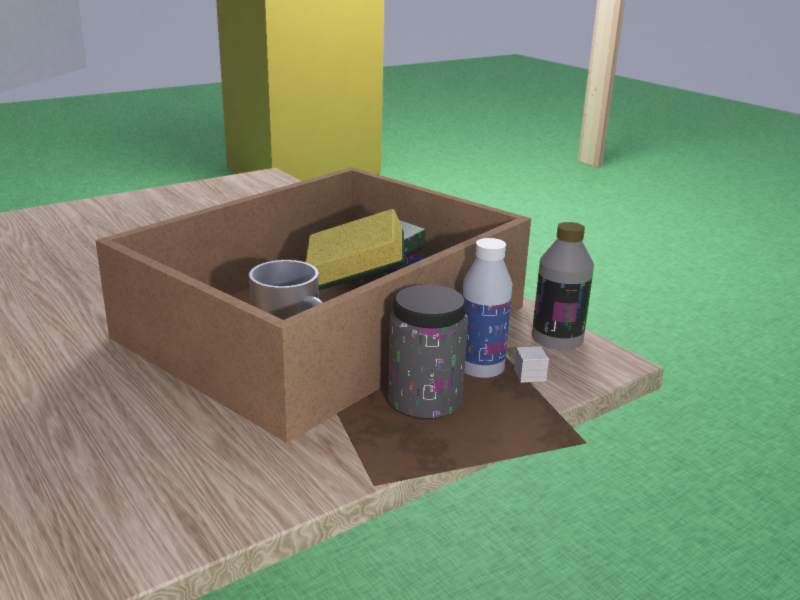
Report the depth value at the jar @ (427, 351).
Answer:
76.7 cm.
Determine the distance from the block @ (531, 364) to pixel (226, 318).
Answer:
32.0 cm.
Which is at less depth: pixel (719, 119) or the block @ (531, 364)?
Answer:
The block @ (531, 364).
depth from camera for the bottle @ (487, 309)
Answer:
84.7 cm.
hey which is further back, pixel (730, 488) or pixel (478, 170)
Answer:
Pixel (478, 170).
